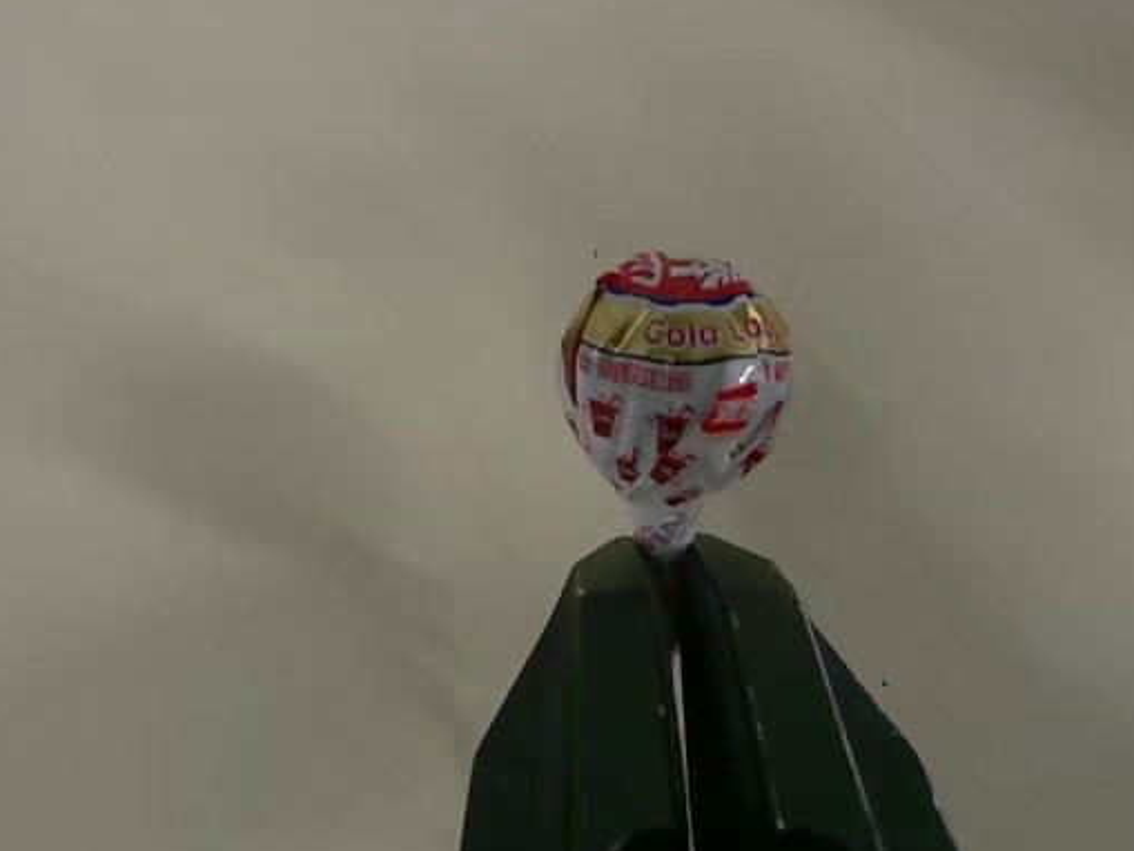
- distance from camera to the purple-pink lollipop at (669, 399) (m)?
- I'd say 0.086 meters.
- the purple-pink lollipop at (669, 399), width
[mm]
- Roughly 24 millimeters.
